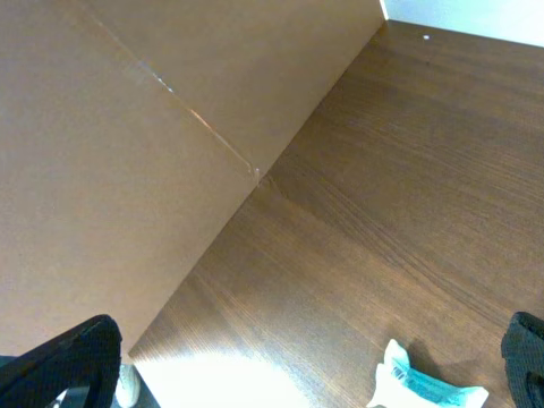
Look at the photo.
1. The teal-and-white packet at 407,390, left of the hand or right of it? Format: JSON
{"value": "right"}
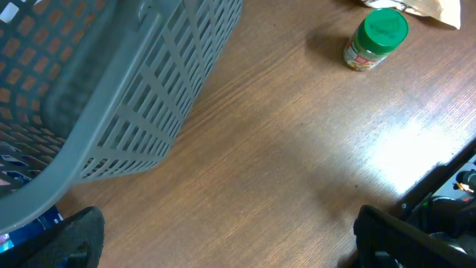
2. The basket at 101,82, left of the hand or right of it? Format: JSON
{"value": "left"}
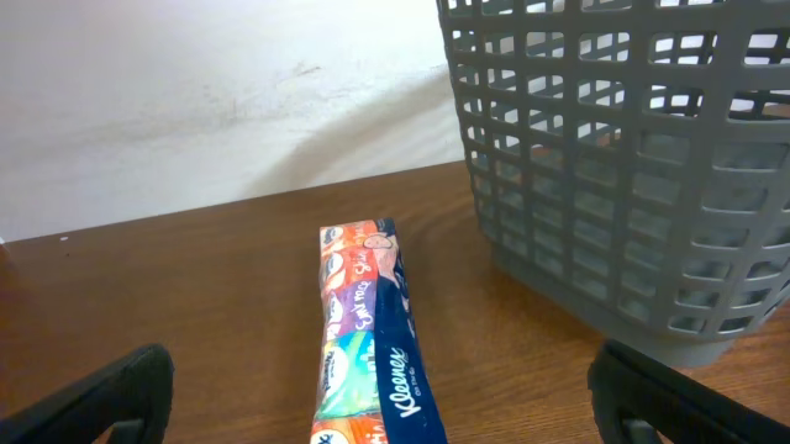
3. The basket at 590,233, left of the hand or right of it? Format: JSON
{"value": "right"}
